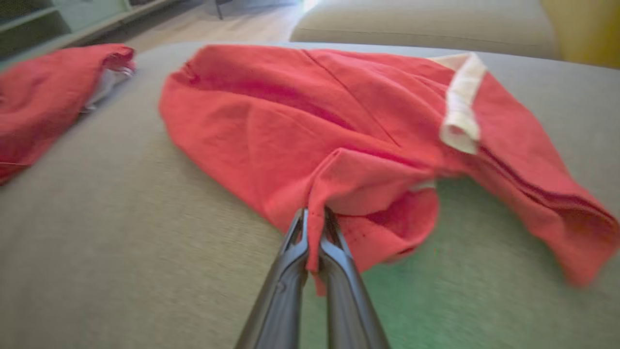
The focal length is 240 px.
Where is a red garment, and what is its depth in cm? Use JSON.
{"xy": [306, 125], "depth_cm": 15.5}
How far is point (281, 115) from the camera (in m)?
0.159
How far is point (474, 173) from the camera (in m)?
0.138
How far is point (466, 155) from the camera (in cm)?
13.8
